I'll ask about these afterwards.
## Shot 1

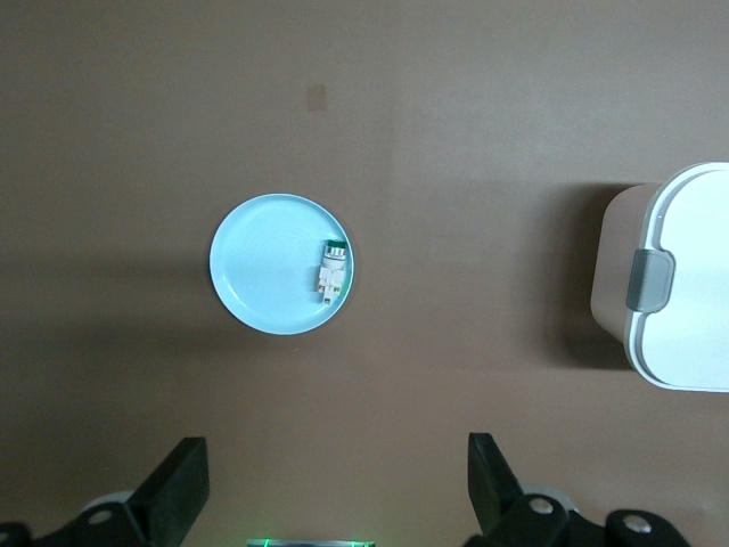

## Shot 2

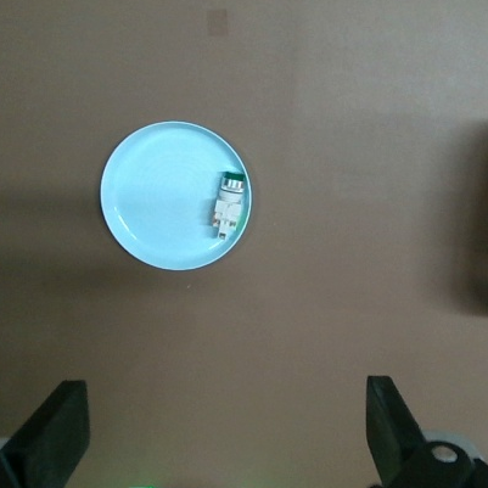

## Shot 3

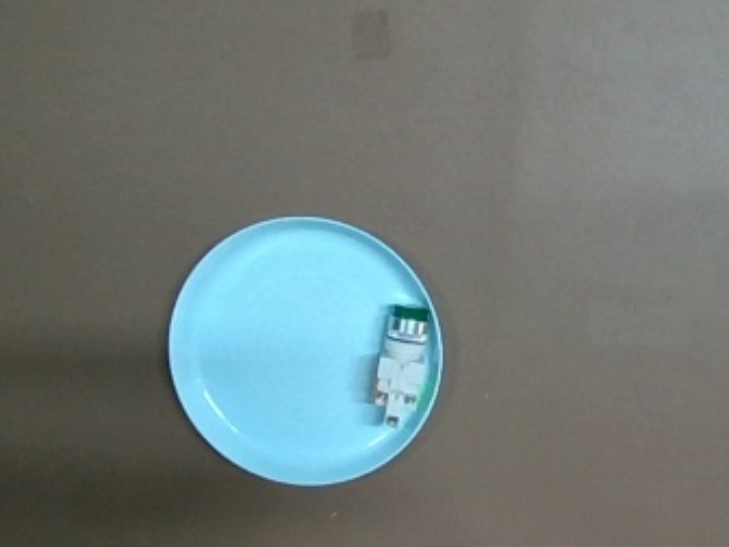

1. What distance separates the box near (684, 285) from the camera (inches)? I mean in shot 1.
17.5 inches
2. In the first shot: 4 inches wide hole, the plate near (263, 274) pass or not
No
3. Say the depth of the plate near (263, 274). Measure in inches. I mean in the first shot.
23.1 inches
